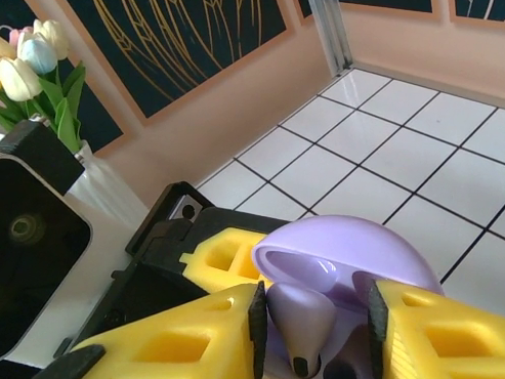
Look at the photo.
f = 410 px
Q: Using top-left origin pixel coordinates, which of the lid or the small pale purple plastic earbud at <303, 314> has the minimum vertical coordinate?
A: the lid
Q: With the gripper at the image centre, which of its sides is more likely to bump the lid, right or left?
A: right
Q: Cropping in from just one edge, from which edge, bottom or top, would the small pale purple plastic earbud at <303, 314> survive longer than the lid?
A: top
